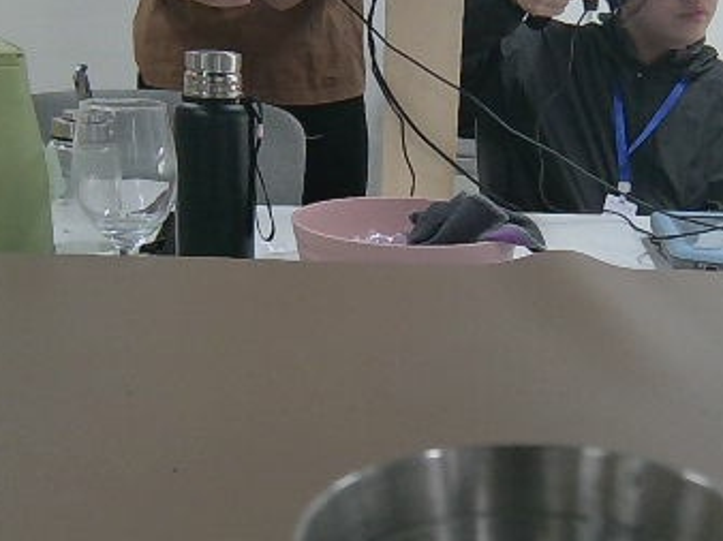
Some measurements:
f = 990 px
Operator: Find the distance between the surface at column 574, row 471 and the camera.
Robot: Around 8.7 inches
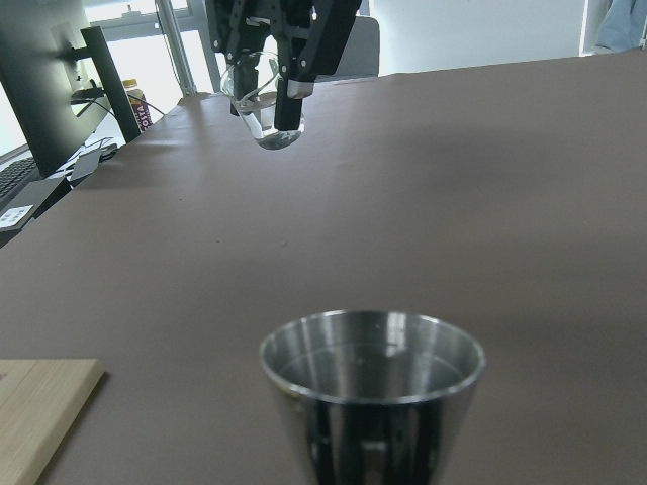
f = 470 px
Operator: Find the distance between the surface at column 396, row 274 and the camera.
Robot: Around 20.3 inches
